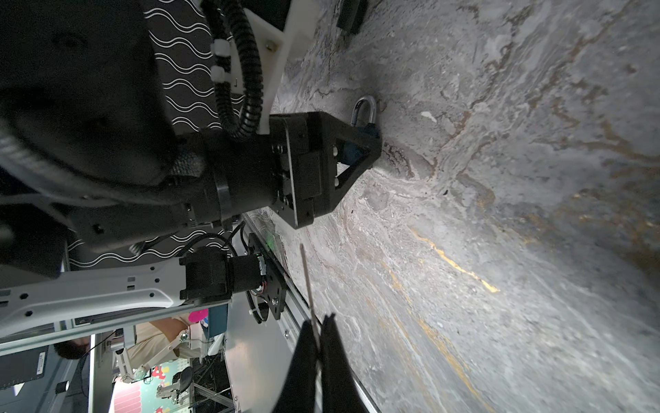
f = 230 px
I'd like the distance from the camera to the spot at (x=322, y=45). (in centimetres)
Around 29 centimetres.
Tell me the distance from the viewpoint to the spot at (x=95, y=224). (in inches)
Looks like 4 inches.
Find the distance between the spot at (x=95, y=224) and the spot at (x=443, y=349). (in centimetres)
The distance is about 22 centimetres.
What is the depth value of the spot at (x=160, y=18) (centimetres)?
Depth: 51 centimetres.
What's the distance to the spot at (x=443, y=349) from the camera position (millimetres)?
Approximately 160 millimetres.
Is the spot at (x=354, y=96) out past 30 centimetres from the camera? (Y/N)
N.
